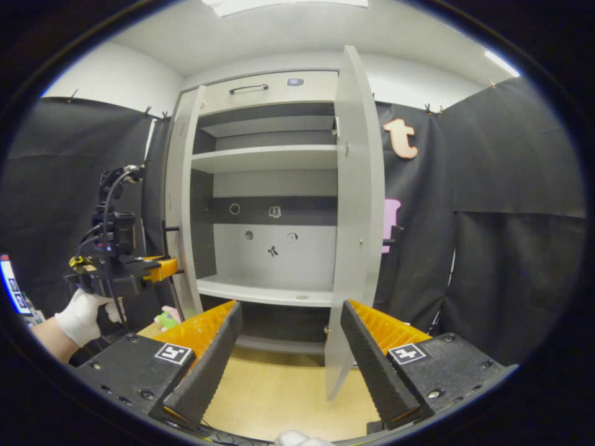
Give the depth of the spot at pixel [156, 141] relative to the camera.
~923 millimeters

Find the distance between the spot at pixel [393, 201] and the camera.
~865 millimeters

Need depth of the spot at pixel [155, 142] from the camera.
~924 millimeters

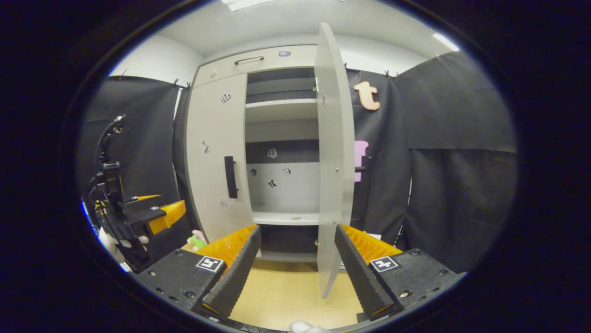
Give the depth of the spot at pixel [232, 207] relative to the camera.
~484 millimeters

Find the distance between the spot at pixel [407, 127] and the camera.
~884 millimeters

Need depth of the spot at pixel [351, 149] from the camera.
~161 millimeters

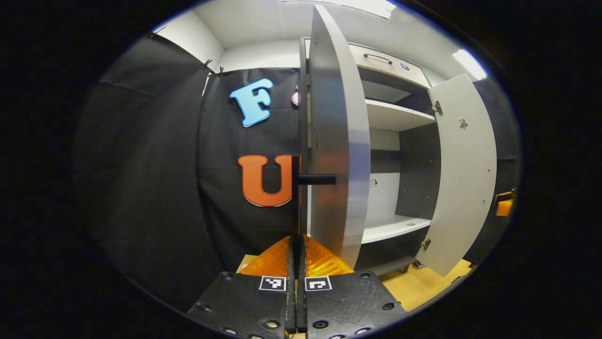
Give the depth of the spot at pixel [264, 158] relative to the camera.
~782 millimeters

Find the distance between the spot at pixel [372, 116] and the camera.
~432 millimeters

Need depth of the spot at pixel [400, 241] from the camera.
~505 millimeters

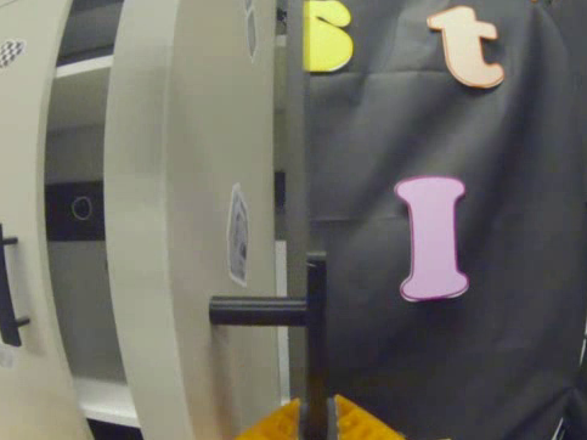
Give the depth of the spot at pixel [469, 58] relative to the camera.
~859 millimeters

Find the distance between the spot at pixel [537, 333] and the camera.
~857 millimeters

Need depth of the spot at pixel [117, 134] from the camera.
~95 millimeters

